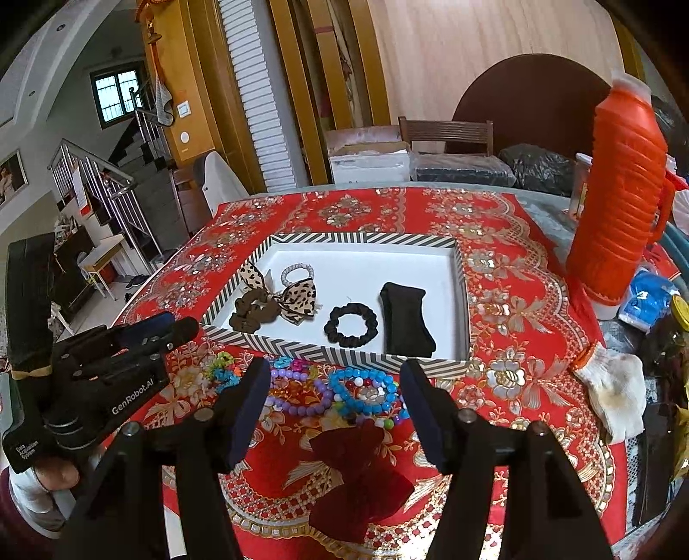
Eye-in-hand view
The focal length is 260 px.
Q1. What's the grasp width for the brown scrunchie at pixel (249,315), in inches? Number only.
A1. 1.7

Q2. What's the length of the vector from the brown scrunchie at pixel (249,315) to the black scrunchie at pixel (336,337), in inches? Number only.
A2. 4.8

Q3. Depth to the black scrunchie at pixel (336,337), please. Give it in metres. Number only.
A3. 0.301

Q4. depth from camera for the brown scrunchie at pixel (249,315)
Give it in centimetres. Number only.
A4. 33.9

